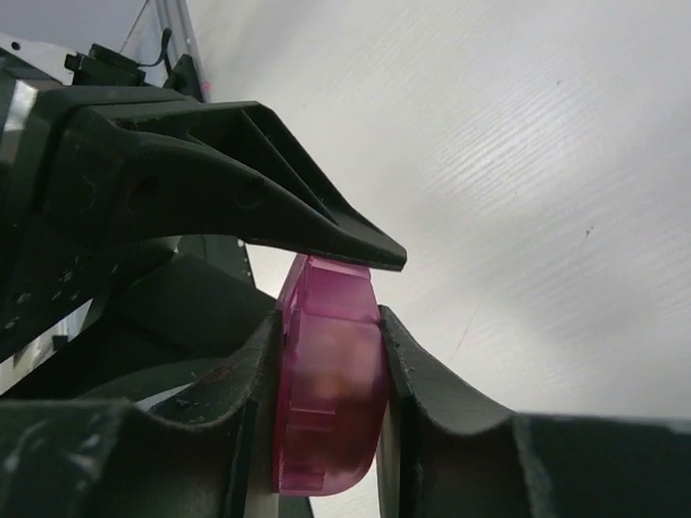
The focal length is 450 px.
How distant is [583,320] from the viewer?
0.749ft

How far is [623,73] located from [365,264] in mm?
185

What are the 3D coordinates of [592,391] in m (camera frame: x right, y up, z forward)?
(0.124, -0.067, 0.222)

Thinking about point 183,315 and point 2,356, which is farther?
point 183,315

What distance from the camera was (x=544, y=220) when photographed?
0.247 meters

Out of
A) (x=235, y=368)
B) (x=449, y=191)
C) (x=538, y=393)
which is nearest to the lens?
(x=235, y=368)

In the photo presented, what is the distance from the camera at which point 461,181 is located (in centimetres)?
28.6

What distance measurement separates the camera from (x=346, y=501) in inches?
12.70

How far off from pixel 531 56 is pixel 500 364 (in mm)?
183

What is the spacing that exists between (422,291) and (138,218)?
9.15 inches

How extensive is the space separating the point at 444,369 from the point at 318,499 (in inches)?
11.72

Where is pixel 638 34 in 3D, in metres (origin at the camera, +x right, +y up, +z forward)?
(0.150, 0.115, 0.225)

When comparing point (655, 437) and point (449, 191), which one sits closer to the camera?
point (655, 437)

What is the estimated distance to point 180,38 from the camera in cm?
60.5

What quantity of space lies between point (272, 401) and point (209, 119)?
0.263ft

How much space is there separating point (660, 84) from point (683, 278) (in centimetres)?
9.6

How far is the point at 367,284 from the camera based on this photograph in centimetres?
14.0

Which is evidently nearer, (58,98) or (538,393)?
(58,98)

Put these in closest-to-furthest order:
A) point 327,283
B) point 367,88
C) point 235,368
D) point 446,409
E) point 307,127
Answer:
point 446,409 → point 235,368 → point 327,283 → point 367,88 → point 307,127

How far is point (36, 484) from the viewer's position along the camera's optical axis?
3.1 centimetres

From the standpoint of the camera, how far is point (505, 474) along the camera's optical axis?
0.033 m

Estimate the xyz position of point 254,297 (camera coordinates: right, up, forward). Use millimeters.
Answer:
(-37, -15, 181)

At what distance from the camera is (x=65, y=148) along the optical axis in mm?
74
